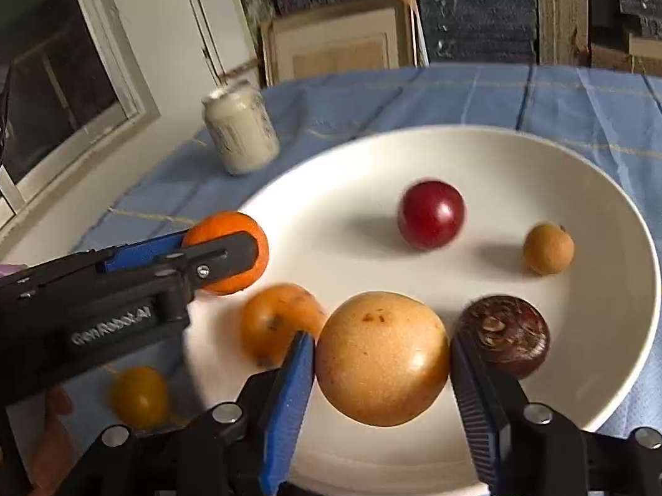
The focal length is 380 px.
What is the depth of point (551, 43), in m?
1.008
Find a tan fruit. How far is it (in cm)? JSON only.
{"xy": [382, 358], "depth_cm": 10.6}
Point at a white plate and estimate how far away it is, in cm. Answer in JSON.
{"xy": [605, 397], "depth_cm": 11.4}
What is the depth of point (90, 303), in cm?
8.2
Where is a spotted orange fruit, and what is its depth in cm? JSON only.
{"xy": [281, 323], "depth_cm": 16.8}
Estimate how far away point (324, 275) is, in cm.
23.8
